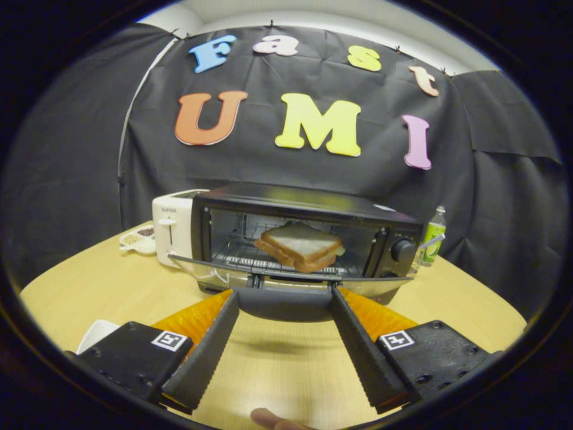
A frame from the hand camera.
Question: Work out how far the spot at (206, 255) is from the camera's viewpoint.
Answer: 25.8 cm

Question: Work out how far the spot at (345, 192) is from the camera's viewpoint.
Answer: 71.9 cm

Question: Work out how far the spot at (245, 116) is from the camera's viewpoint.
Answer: 68.5 cm

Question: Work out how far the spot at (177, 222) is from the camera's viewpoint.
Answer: 31.9 cm

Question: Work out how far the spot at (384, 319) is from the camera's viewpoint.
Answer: 8.6 cm

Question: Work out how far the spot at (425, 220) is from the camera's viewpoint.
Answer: 74.4 cm

